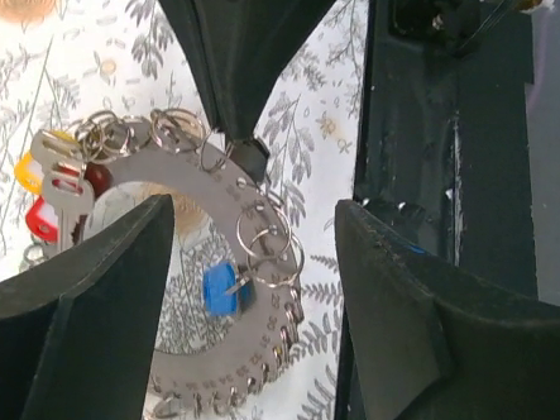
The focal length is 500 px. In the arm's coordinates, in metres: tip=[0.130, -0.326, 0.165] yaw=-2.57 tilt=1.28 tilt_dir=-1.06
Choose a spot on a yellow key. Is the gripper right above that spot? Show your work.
Yellow key: pixel (29, 175)
Spot straight below the gripper: (228, 247)
Error right in the image ≈ -0.091 m
Error up in the image ≈ 0.037 m
Image right, in the arm's axes = (cos(yaw), sin(yaw)) = (cos(-2.57), sin(-2.57)) = (-0.841, -0.541)
Image up, in the arm's axes = (-sin(yaw), cos(yaw)) = (0.541, -0.841)
Move = error right × image right + error up × image up = -0.091 × (-0.841, -0.541) + 0.037 × (0.541, -0.841) = (0.097, 0.018) m
New position = tip + move = (0.130, -0.326) + (0.097, 0.018) = (0.227, -0.308) m
Length of the move = √(0.097² + 0.018²) = 0.099 m
Lined up (within 0.02 m)? 0.099 ≥ 0.02, so no
